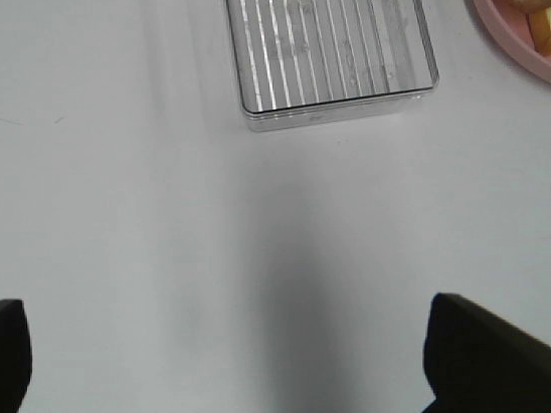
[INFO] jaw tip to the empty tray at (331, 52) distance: 324 mm
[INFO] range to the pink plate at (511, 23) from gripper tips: 385 mm
